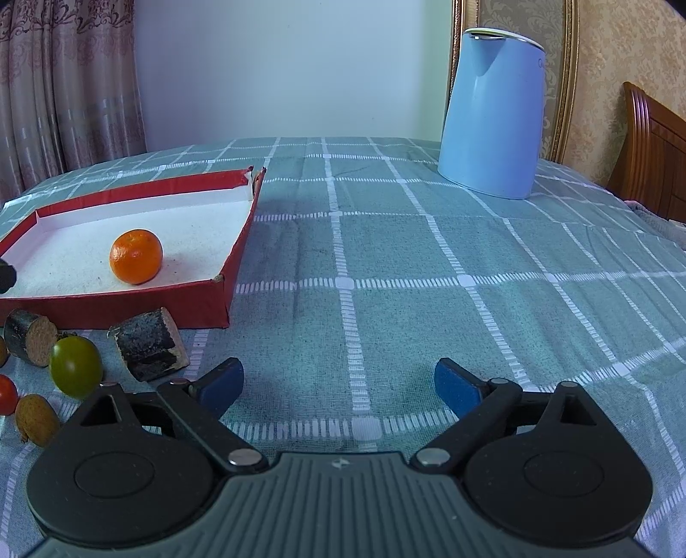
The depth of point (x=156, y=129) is 108.5 centimeters.
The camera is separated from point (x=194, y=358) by 16.3 centimeters.
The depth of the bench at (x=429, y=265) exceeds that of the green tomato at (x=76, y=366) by 12.2 centimeters.
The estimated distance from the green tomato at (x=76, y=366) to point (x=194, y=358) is 7.0 centimeters.
